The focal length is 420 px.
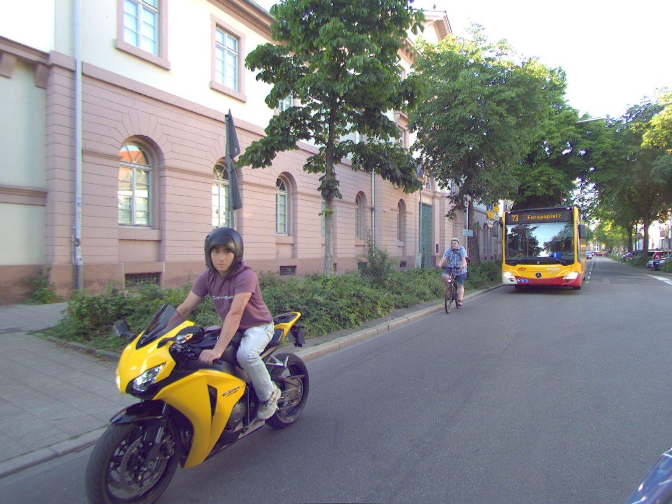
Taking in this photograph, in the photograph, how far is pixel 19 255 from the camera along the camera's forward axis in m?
9.36

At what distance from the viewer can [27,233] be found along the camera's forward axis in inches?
373

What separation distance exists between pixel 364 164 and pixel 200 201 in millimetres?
5699

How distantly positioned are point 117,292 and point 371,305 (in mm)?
4998

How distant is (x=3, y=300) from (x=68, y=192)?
2.59 metres

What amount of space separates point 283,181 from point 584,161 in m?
23.4

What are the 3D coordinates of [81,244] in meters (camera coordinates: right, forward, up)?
(-6.08, 10.06, 0.18)

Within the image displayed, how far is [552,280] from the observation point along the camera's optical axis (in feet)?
46.2

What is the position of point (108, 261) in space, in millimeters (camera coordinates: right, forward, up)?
(-5720, 10579, -228)

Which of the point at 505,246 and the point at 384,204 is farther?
the point at 384,204

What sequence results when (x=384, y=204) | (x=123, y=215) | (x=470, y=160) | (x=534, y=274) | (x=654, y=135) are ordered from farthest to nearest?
(x=654, y=135), (x=384, y=204), (x=470, y=160), (x=534, y=274), (x=123, y=215)

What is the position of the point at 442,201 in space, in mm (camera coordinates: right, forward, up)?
(8210, 31859, 3702)

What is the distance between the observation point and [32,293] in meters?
9.48

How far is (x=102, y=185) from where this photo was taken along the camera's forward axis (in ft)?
34.3

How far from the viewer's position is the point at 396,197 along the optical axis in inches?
943

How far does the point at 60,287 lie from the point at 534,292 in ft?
46.7

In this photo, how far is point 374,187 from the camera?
74.1ft

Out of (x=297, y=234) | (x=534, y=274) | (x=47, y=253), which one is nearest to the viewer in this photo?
(x=47, y=253)

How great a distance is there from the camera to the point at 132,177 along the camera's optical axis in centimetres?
1158

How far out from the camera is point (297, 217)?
1717 centimetres

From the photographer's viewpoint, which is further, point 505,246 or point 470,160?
point 470,160

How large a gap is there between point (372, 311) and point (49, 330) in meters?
5.86

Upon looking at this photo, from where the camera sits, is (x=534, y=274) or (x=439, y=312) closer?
(x=439, y=312)
